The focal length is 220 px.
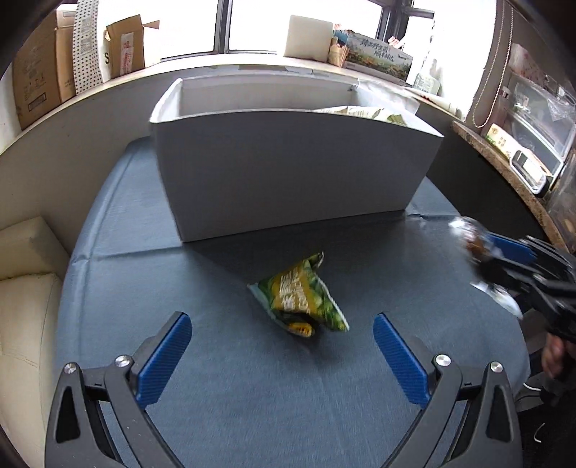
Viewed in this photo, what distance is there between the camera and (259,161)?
0.507 feet

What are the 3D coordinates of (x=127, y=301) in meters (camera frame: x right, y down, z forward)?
(-0.136, 0.045, 0.153)

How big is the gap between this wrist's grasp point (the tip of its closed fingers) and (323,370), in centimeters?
6.4

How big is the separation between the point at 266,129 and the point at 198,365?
0.173 meters

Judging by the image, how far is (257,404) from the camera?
125 millimetres

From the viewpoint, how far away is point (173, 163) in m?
0.132

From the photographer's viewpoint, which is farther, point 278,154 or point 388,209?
point 388,209

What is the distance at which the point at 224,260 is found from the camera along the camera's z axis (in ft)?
0.631

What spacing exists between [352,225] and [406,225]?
3.32 inches

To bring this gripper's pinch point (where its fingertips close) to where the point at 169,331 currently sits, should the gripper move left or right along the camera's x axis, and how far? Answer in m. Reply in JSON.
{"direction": "left", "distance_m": 0.052}

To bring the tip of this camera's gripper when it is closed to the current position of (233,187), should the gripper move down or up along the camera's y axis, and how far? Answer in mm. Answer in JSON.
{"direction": "up", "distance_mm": 84}

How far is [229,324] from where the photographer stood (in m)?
0.158

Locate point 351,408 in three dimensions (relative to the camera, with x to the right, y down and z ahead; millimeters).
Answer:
(49, 117, 127)

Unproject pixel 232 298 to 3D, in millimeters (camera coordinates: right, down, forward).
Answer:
(-42, 40, 172)

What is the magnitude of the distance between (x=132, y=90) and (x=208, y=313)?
1.381 ft

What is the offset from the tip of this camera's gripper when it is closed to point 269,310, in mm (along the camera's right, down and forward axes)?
(-11, 12, 33)

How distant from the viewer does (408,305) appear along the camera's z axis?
0.607 feet

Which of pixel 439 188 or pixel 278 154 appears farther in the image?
pixel 439 188

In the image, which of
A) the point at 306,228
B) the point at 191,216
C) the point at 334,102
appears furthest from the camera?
the point at 334,102

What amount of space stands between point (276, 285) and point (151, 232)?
0.476ft

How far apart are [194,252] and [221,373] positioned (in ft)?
0.361

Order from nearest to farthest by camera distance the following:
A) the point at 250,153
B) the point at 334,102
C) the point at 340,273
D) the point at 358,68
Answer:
the point at 250,153 < the point at 340,273 < the point at 334,102 < the point at 358,68

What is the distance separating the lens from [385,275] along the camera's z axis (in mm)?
203

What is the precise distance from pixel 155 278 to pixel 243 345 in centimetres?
9.7

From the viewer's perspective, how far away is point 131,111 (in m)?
0.288

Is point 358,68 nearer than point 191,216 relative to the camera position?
No

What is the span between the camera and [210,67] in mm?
279
